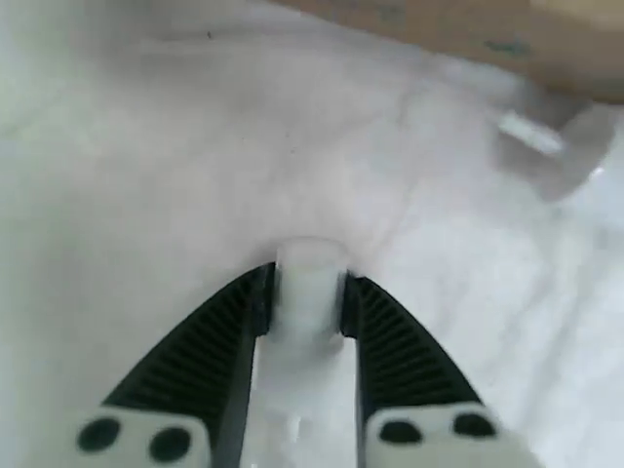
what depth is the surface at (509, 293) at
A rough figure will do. about 139 mm
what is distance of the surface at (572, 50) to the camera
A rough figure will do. about 115 mm
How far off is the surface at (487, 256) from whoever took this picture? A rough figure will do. about 138 mm
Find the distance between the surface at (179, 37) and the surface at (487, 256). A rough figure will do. about 112 mm
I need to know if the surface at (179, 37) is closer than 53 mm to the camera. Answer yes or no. no
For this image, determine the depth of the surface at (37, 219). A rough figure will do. about 135 mm
